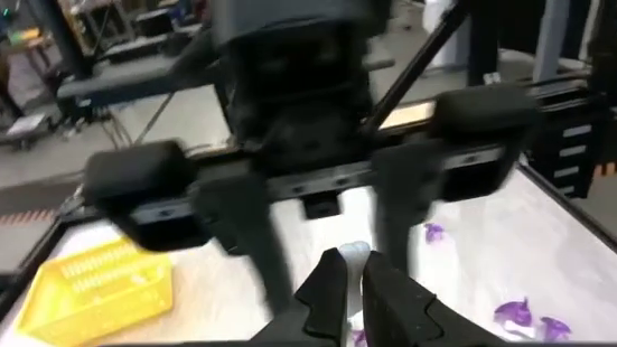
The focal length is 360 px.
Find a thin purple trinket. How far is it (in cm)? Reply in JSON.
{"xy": [513, 311], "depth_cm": 33.8}
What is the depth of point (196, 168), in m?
0.150
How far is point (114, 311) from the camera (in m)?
0.390
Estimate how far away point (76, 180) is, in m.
2.691
